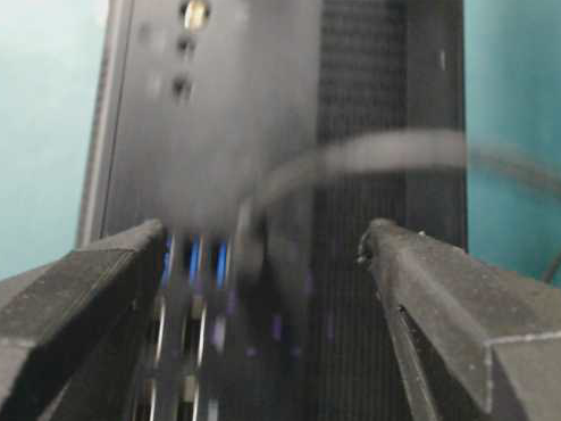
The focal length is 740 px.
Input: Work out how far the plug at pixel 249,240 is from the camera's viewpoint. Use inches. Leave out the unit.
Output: 8.8
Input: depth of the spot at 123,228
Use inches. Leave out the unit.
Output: 8.7
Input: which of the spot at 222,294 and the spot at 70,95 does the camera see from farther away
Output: spot at 70,95
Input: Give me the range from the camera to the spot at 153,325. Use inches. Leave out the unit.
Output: 8.4
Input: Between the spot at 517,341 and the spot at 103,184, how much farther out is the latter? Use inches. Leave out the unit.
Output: 5.4
